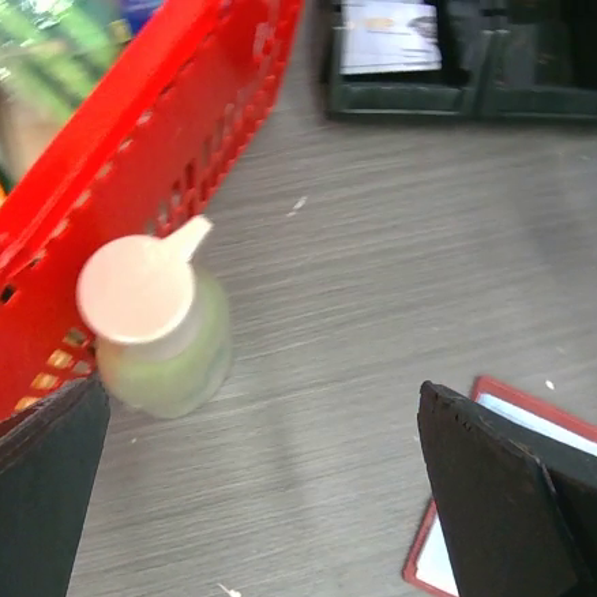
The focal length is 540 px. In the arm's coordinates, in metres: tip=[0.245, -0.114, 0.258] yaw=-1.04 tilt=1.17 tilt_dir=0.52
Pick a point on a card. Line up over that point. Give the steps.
Card: pixel (428, 566)
Going straight down, the gripper lands at: (250, 454)
Gap right in the image ≈ 0.123 m
Gap up in the image ≈ -0.075 m
Image right, in the arm's axes = (cos(yaw), sin(yaw)) = (cos(-1.04), sin(-1.04)) = (0.506, -0.862)
Image up, in the arm's axes = (-sin(yaw), cos(yaw)) = (0.862, 0.506)
Move = gap right × image right + gap up × image up = 0.123 × (0.506, -0.862) + (-0.075) × (0.862, 0.506) = (-0.002, -0.144) m
Goal = tip + move = (0.245, -0.114) + (-0.002, -0.144) = (0.243, -0.258) m
Length of the move = √((-0.002)² + (-0.144)²) = 0.144 m
Lined up to begin with (within 0.02 m)? 0.144 ≥ 0.02, so no
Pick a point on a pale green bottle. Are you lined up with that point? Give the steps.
Pale green bottle: pixel (156, 312)
Going straight down, the gripper lands at: (250, 454)
Gap right in the image ≈ -0.041 m
Gap up in the image ≈ 0.044 m
Image right, in the arm's axes = (cos(yaw), sin(yaw)) = (cos(-1.04), sin(-1.04)) = (0.506, -0.862)
Image up, in the arm's axes = (-sin(yaw), cos(yaw)) = (0.862, 0.506)
Move = gap right × image right + gap up × image up = -0.041 × (0.506, -0.862) + 0.044 × (0.862, 0.506) = (0.017, 0.058) m
Goal = tip + move = (0.245, -0.114) + (0.017, 0.058) = (0.262, -0.056) m
Length of the move = √(0.017² + 0.058²) = 0.060 m
Lined up (within 0.02 m)? 0.060 ≥ 0.02, so no
